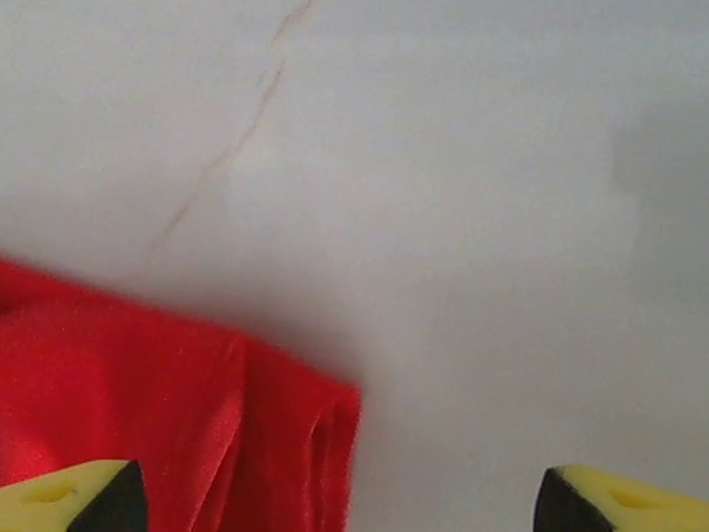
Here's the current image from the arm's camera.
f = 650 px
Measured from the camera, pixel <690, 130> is 11.5 centimeters away.
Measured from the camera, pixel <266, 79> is 15.0 centimeters away.
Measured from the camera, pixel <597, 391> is 12.8 centimeters away.
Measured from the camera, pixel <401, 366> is 14.5 centimeters away.
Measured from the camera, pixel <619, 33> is 11.8 centimeters away.
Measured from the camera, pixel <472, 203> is 13.3 centimeters away.
